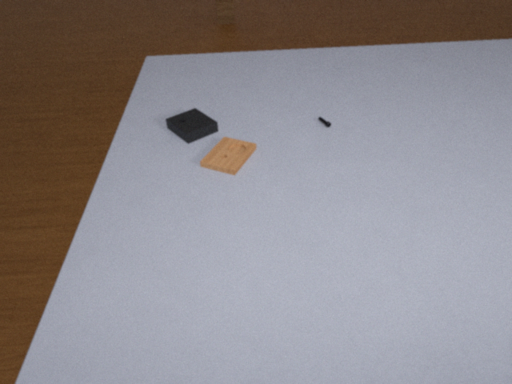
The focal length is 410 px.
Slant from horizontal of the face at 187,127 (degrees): 0
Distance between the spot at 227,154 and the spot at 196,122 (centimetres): 10.4
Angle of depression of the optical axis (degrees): 39
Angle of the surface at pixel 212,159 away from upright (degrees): 89
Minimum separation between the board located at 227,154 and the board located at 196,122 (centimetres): 3.4
